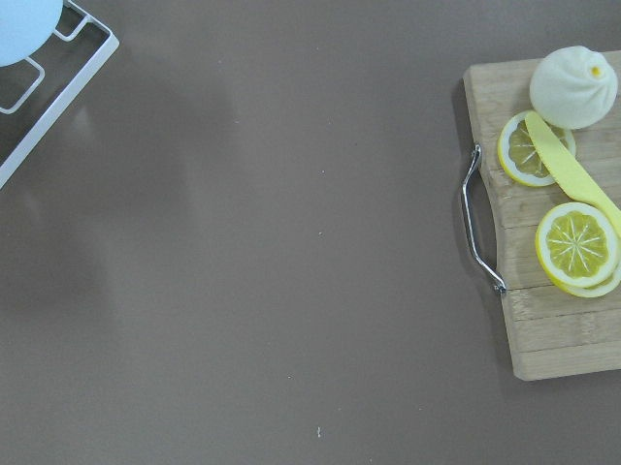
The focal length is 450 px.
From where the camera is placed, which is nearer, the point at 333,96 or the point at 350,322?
the point at 350,322

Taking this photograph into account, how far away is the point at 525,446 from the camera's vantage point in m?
0.324

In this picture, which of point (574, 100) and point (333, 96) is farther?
point (333, 96)

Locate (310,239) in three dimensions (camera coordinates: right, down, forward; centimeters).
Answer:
(0.0, 0.4, 34.5)

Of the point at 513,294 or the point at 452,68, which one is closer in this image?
the point at 513,294

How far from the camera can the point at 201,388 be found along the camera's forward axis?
0.330 metres

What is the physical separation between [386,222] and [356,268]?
4.3 cm

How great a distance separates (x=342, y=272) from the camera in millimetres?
342

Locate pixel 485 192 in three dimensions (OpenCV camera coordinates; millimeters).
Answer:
(136, -33, 351)

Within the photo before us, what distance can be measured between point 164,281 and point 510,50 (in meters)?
0.332

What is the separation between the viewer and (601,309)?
32.4cm

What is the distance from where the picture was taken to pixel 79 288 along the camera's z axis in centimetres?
34.0

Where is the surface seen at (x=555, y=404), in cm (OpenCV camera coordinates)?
(17.8, 12.4, 32.8)

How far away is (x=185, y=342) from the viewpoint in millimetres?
335

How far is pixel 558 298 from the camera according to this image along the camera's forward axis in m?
0.325

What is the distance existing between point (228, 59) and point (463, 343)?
0.288m

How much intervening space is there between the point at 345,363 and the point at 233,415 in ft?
0.295

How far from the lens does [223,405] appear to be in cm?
32.9

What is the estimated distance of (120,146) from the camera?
1.166 ft

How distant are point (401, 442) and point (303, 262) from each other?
0.148m

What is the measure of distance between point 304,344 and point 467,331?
12.2 cm
